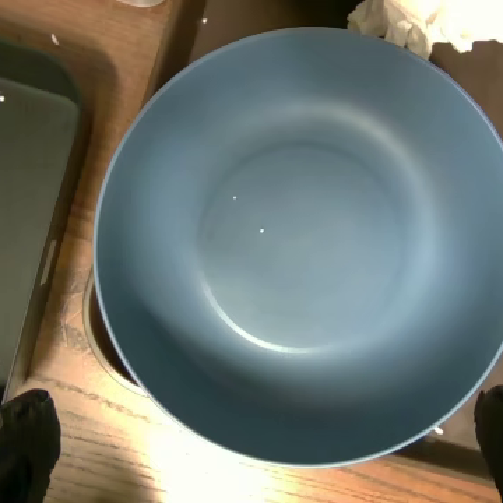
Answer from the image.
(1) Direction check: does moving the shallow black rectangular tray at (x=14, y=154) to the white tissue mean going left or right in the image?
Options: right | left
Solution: right
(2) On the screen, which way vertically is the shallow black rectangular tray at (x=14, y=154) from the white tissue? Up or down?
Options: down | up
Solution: down
